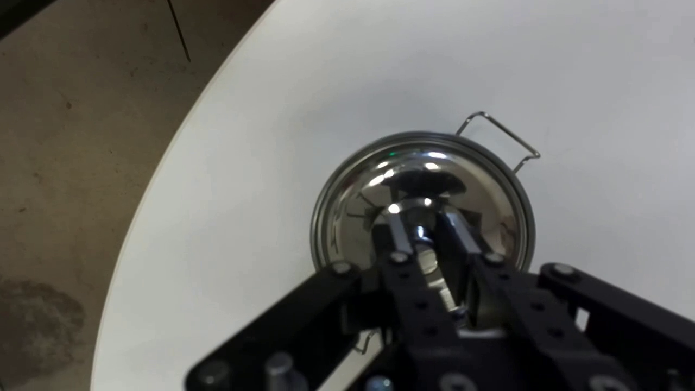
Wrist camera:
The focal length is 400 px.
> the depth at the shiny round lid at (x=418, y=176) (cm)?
About 17.7cm from the camera.
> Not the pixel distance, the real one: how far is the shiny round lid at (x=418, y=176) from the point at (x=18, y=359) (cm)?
It's about 164.6cm.
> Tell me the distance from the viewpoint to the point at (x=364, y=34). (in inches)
Looks like 8.1in.
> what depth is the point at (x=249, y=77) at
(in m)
0.217m, roughly.
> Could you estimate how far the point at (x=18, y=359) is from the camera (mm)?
1285mm from the camera.
